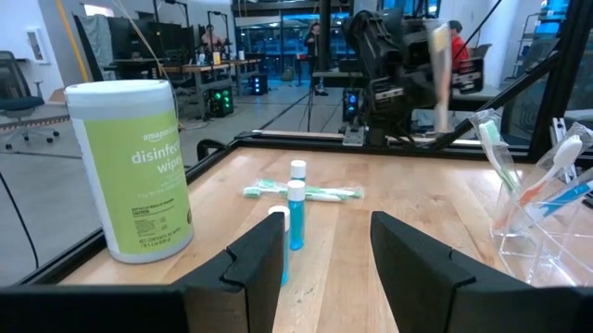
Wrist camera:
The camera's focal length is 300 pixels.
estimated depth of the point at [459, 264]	66 mm
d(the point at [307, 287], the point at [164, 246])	189 mm
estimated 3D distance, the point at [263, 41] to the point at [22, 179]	4133 mm
